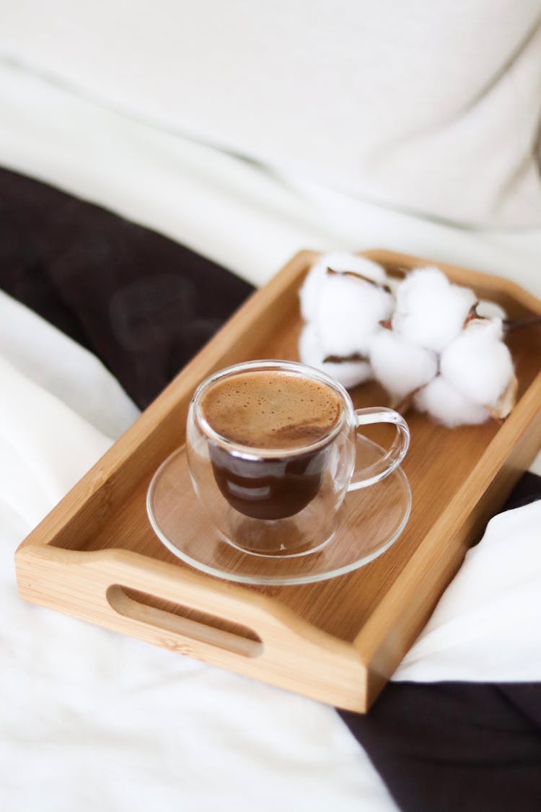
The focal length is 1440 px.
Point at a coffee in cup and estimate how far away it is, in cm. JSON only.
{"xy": [273, 436], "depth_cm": 70.2}
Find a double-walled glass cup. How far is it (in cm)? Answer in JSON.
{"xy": [284, 476], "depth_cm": 69.7}
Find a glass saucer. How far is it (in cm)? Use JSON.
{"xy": [327, 561], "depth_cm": 71.8}
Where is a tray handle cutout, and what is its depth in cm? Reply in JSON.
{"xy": [185, 621], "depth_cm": 69.7}
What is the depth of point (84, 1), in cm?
105.2
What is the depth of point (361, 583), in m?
0.712
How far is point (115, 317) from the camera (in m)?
0.921
